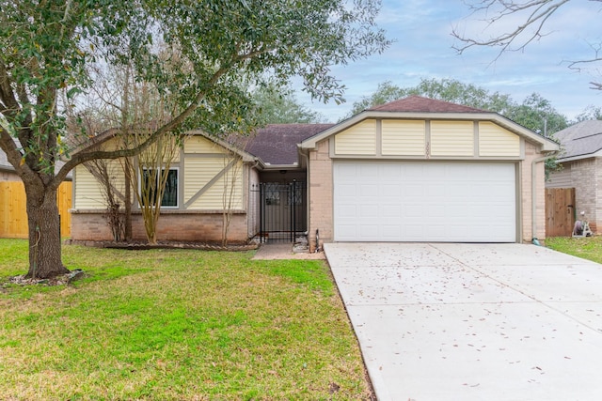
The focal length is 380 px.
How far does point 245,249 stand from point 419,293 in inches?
233

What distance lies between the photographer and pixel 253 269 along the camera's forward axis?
7.82m

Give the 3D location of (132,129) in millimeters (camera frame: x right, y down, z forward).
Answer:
(-4705, -1992, 10523)

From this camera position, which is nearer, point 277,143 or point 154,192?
point 154,192

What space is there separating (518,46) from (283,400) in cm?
715

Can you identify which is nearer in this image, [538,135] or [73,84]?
[73,84]

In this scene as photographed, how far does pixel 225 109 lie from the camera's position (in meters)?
8.08

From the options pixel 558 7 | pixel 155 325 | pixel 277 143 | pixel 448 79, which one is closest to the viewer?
pixel 155 325

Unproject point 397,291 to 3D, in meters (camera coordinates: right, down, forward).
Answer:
(1.53, 1.45, 5.98)

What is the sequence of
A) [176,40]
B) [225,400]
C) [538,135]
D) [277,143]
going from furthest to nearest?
1. [277,143]
2. [538,135]
3. [176,40]
4. [225,400]

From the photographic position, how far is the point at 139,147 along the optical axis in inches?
276

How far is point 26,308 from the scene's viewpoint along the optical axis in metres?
5.26

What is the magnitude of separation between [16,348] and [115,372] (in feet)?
4.53

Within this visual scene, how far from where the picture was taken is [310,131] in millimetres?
17672

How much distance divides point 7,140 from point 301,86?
5282 mm

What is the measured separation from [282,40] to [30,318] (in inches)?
221

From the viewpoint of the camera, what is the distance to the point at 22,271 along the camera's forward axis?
7.55m

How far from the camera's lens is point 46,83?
4586 mm

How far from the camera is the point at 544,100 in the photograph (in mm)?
28750

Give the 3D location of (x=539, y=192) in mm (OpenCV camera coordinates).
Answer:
(6511, -231, 10312)

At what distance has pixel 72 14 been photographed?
4.93 m

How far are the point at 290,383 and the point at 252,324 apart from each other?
1.43 m

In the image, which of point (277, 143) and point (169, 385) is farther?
point (277, 143)
